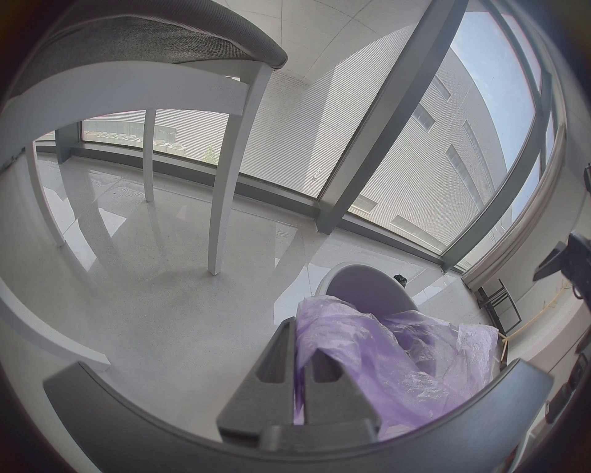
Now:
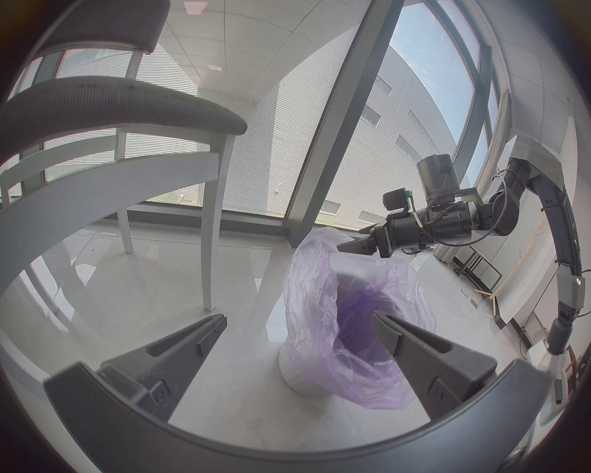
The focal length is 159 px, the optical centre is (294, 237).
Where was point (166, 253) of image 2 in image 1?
[186, 208]
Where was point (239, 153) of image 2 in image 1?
[280, 119]
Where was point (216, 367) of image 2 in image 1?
[201, 337]
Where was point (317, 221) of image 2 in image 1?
[349, 210]
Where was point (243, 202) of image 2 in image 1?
[277, 172]
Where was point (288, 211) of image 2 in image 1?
[322, 193]
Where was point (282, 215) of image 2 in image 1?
[315, 196]
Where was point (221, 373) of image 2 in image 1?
[204, 344]
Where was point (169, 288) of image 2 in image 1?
[177, 243]
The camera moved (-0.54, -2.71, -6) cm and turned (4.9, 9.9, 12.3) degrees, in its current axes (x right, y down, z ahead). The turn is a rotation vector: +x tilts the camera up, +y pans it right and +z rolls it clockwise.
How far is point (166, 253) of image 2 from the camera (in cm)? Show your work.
Same point in image 1: (186, 208)
Lens distortion: too large to triangulate
Depth ≈ 46.4 cm
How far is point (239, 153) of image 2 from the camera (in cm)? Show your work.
Same point in image 1: (280, 119)
Lens distortion: too large to triangulate
Depth ≈ 59.3 cm
